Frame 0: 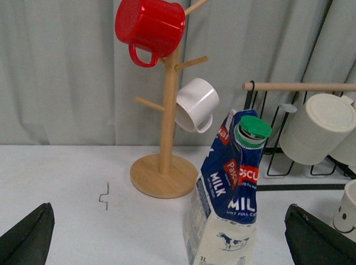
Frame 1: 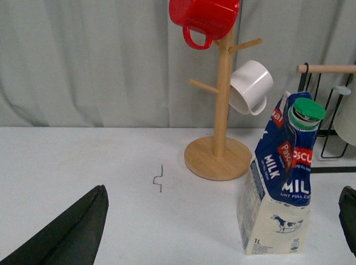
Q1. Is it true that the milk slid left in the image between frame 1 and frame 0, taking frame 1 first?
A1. yes

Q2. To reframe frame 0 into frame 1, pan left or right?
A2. left

